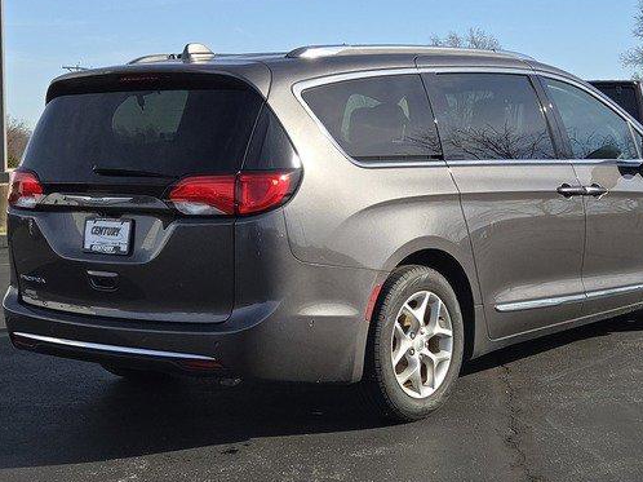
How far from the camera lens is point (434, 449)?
4.17 metres

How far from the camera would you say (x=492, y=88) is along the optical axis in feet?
17.3

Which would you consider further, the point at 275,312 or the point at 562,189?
the point at 562,189

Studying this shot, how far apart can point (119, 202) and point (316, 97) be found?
975 millimetres

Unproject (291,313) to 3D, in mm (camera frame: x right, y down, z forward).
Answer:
(-125, 299, 4068)

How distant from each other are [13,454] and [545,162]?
3.10 m

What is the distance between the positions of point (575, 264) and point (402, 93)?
155 centimetres

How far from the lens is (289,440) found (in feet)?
14.3

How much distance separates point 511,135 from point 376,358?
1.62 metres

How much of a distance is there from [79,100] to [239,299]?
136cm

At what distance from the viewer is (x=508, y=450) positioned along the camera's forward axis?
4.13m

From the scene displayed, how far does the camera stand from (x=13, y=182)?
15.7ft

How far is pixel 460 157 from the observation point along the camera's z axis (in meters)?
4.90

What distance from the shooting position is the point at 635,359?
572 cm

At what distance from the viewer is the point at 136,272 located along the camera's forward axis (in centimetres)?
417

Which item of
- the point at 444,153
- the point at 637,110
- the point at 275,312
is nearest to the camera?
the point at 275,312

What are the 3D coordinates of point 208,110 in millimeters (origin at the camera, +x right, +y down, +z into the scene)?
(-484, -559, 4220)

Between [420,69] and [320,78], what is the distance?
714mm

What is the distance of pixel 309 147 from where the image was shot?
418cm

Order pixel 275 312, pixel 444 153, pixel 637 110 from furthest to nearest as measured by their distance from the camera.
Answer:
1. pixel 637 110
2. pixel 444 153
3. pixel 275 312

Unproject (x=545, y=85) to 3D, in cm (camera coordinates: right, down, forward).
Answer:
(128, -89, 558)

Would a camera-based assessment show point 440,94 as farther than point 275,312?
Yes
